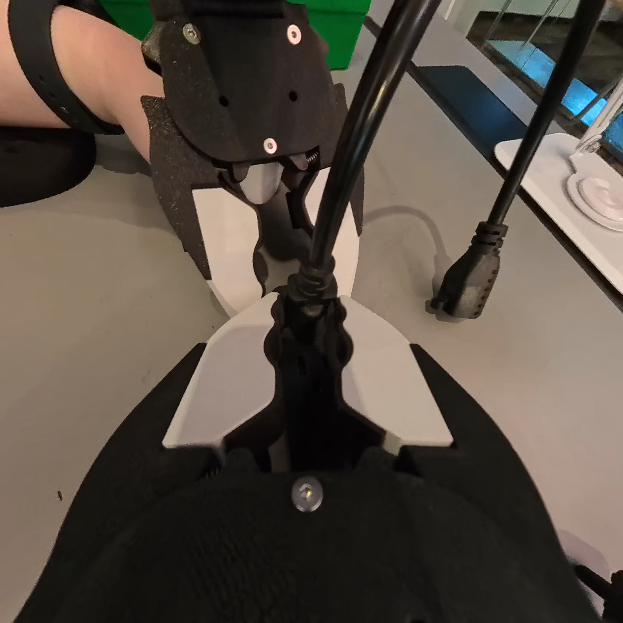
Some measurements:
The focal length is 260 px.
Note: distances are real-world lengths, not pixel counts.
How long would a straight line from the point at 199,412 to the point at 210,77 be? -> Around 0.121 meters, point to point.
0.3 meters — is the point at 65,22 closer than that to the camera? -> yes
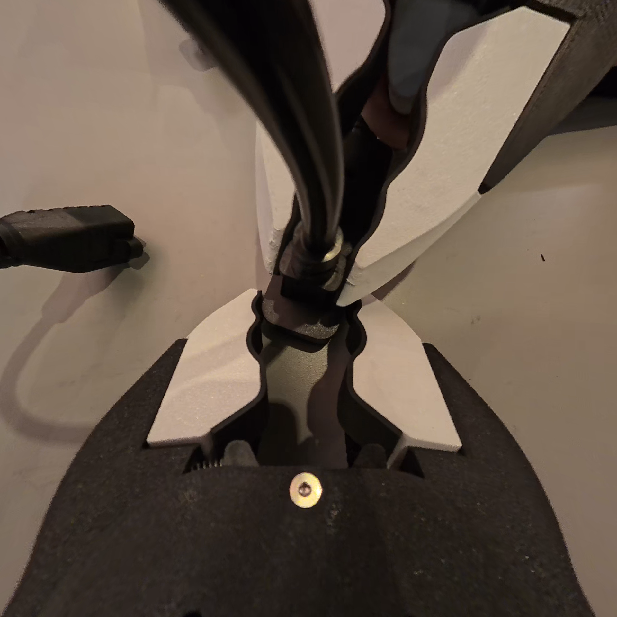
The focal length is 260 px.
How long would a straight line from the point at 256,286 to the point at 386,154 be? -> Around 0.121 meters, point to point.
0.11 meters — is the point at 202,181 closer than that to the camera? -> no
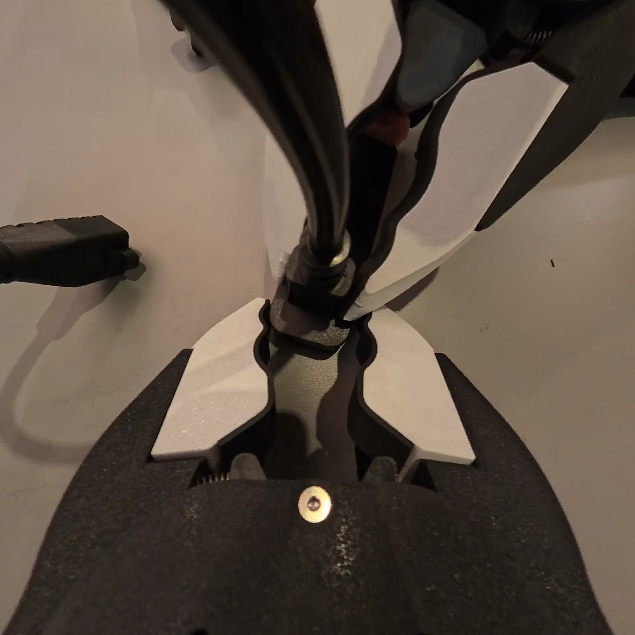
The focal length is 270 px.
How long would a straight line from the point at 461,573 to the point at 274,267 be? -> Around 0.096 meters, point to point.
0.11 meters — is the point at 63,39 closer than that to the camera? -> no
